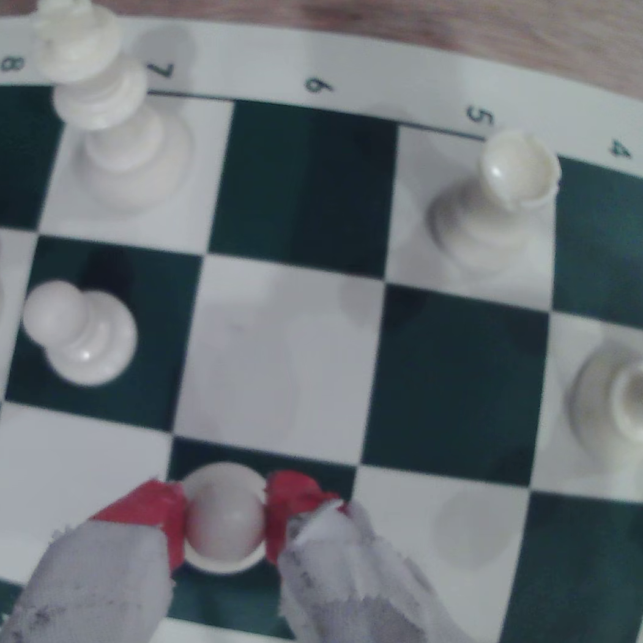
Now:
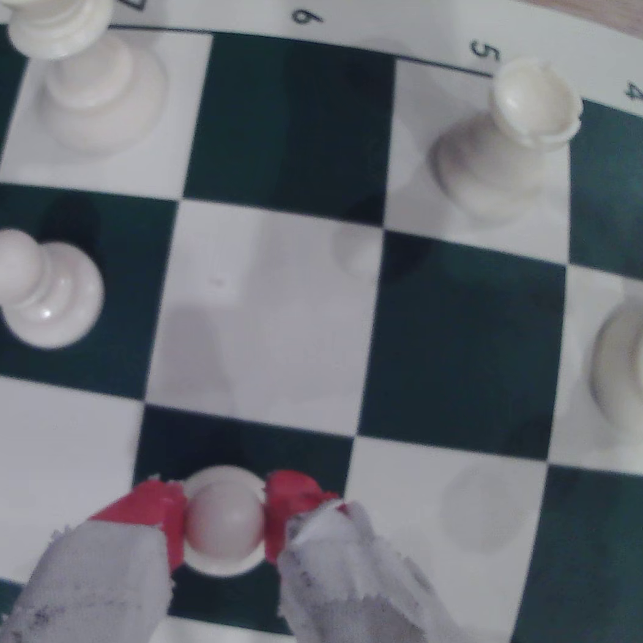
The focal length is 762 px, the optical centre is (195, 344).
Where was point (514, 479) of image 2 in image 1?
[499, 504]
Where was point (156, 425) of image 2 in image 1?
[183, 455]
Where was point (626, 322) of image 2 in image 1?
[603, 362]
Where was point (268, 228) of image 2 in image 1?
[283, 281]
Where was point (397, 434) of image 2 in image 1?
[396, 464]
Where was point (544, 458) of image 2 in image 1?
[527, 485]
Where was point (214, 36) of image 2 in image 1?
[235, 103]
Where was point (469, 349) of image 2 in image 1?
[460, 388]
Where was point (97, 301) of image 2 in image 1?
[131, 344]
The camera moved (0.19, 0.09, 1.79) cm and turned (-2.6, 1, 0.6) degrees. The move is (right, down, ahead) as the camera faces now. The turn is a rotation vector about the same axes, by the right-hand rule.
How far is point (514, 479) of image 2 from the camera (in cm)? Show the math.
Match in image 1: (499, 504)
Lens distortion: too large to triangulate
Depth by eye ~ 12.4 cm
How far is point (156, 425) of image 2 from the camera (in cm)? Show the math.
Match in image 1: (183, 455)
Lens distortion: small
Corrected for the turn = (183, 455) rotated by (2.6, -1, -0.6) degrees = (171, 420)
Disparity in x = 171 - 156 = 15 px
Pixels from centre = 171 - 195 = -24 px
Depth = (focal length * move right - pixels from centre * move ahead) / disparity = (762 * 0.19 - (-24) * 1.79) / 15 = (144.78 - (-42.96)) / 15 = 187.74 / 15 = 12.5 cm
